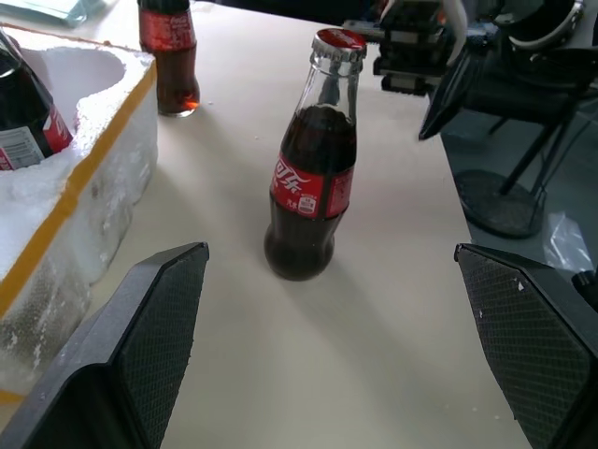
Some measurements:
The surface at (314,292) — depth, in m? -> Looks like 0.287 m.
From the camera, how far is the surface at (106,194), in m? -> Somewhere near 0.243 m.
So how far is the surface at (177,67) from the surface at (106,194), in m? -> They're about 0.186 m apart.
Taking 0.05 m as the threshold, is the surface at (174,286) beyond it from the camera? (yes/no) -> Yes.
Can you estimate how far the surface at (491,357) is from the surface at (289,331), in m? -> It comes to 0.189 m.
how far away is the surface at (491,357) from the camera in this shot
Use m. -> Depth: 0.085 m.
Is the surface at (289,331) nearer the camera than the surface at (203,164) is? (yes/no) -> Yes.
